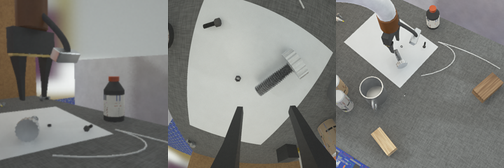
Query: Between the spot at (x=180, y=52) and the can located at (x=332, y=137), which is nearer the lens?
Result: Weighing the can located at (x=332, y=137) against the spot at (x=180, y=52) for camera distance, the nearer is the spot at (x=180, y=52).
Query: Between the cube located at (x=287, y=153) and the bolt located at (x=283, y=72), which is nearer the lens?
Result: Weighing the bolt located at (x=283, y=72) against the cube located at (x=287, y=153) for camera distance, the nearer is the bolt.
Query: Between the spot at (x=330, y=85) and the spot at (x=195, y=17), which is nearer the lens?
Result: Weighing the spot at (x=195, y=17) against the spot at (x=330, y=85) for camera distance, the nearer is the spot at (x=195, y=17).
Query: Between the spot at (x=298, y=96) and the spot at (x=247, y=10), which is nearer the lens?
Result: Weighing the spot at (x=247, y=10) against the spot at (x=298, y=96) for camera distance, the nearer is the spot at (x=247, y=10).
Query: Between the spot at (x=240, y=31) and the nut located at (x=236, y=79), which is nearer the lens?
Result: Weighing the nut located at (x=236, y=79) against the spot at (x=240, y=31) for camera distance, the nearer is the spot at (x=240, y=31).
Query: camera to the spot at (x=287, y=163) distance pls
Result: The spot at (x=287, y=163) has a depth from the camera of 18 in.
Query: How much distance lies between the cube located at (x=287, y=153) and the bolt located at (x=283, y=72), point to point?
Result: Straight-line distance, the cube located at (x=287, y=153) to the bolt located at (x=283, y=72): 12 in.
